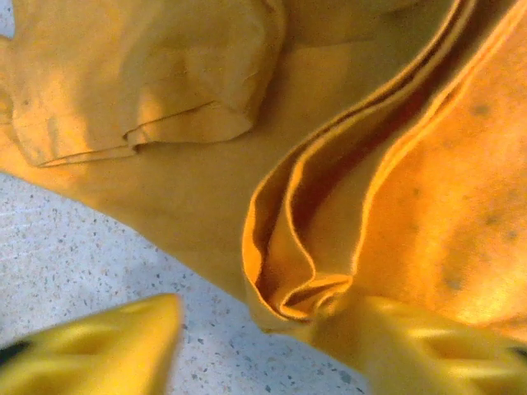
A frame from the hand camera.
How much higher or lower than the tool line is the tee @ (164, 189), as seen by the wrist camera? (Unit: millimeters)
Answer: Up by 9 mm.
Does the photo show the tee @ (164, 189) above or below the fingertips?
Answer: Above.
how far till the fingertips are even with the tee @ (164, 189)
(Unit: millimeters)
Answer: Approx. 64 mm.
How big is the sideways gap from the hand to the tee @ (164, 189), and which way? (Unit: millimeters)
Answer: Left by 48 mm.
